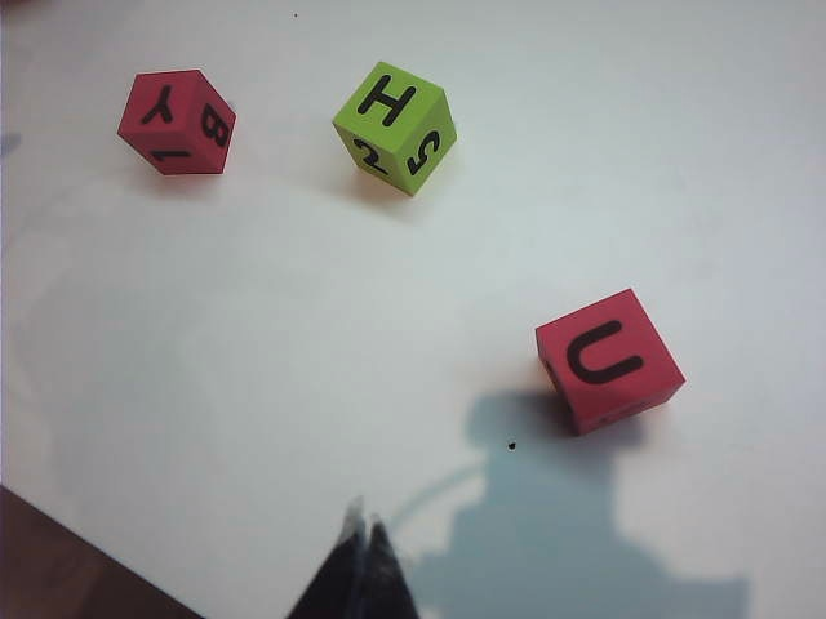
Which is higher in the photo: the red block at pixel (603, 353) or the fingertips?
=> the red block at pixel (603, 353)
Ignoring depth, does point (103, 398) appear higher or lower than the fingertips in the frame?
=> higher
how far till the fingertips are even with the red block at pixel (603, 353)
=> ~16.2 centimeters
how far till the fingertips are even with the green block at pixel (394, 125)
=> ~28.8 centimeters
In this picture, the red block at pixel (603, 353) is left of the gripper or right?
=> right
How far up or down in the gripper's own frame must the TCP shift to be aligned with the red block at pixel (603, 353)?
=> 8.0 centimeters down
